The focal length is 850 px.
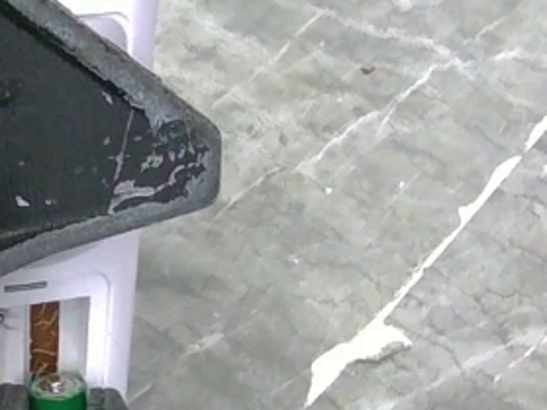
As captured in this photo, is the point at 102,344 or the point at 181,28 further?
the point at 181,28

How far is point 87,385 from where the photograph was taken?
131 millimetres

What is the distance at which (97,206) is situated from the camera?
115 millimetres

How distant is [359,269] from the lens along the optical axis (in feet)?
0.80

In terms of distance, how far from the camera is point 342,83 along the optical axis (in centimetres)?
24.8

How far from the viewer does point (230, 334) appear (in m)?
0.24

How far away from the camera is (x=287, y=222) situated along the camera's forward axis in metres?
0.24

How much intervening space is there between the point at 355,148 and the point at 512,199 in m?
0.04

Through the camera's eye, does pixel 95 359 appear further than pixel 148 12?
Yes

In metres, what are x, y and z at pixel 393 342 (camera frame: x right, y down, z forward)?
(0.031, 0.037, 0.240)

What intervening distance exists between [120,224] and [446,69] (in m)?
0.15

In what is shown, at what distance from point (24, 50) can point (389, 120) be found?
159 mm

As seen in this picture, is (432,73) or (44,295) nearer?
(44,295)

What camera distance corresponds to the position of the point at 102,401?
0.13m

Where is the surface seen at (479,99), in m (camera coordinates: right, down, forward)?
(0.053, -0.028, 0.252)

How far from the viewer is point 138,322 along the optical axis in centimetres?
23.4

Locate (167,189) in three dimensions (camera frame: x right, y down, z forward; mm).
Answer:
(-15, -2, 120)

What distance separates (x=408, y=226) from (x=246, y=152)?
0.05 metres

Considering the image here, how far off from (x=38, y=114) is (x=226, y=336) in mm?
141

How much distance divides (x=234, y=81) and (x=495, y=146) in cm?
7.2

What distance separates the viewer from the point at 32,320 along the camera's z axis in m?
0.13

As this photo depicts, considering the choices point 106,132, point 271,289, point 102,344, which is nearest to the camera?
point 106,132

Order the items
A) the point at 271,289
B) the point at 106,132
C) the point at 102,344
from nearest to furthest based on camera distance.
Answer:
1. the point at 106,132
2. the point at 102,344
3. the point at 271,289
